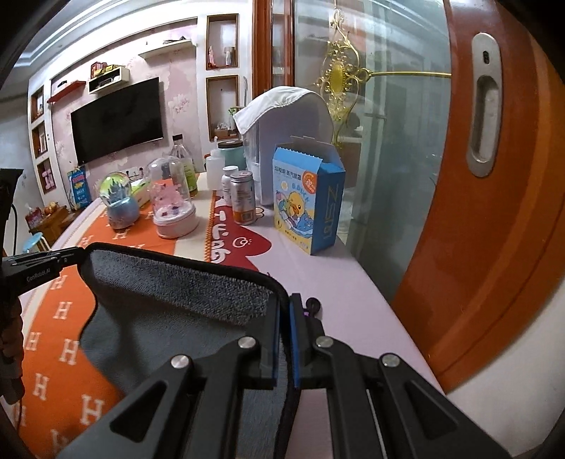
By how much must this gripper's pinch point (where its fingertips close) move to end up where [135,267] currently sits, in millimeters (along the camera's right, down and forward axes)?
(-145, -13, 43)

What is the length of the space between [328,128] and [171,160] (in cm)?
34.7

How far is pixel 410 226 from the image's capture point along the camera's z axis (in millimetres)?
387

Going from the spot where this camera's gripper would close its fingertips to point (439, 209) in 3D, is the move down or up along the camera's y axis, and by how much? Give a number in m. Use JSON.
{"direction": "up", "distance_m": 0.078}

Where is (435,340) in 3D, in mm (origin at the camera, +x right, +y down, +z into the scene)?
(202, 129, 211)

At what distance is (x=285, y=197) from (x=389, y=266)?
11.01 inches

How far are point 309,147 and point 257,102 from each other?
188 millimetres

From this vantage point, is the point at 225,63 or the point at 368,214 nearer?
the point at 368,214

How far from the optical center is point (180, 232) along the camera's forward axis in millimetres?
441

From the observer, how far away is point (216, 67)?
138.1cm

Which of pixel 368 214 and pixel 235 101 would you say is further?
pixel 235 101

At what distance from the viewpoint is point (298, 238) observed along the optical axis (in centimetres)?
41.0

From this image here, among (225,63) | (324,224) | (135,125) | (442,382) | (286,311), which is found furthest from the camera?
(135,125)

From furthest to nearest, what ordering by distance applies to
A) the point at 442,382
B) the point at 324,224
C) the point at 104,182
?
the point at 104,182, the point at 324,224, the point at 442,382

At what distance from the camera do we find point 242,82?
1.530m

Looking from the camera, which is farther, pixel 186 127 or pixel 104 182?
pixel 186 127

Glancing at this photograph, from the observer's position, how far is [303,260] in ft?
1.271

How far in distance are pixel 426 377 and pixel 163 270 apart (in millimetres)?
319

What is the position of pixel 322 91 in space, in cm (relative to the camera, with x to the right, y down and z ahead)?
(9.9, -38.3, 44.4)

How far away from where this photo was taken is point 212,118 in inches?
67.82

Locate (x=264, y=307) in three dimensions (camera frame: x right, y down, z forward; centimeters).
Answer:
(-1.2, 4.1, 13.2)

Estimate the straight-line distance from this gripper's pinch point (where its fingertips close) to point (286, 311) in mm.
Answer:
13

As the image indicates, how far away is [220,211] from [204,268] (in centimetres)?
42.1

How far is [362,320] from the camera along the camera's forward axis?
27.7cm

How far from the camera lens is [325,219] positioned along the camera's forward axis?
369 millimetres

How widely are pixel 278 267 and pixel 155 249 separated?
272 millimetres

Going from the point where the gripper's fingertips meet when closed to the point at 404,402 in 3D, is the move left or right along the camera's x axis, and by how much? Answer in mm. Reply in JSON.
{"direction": "right", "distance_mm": 36}
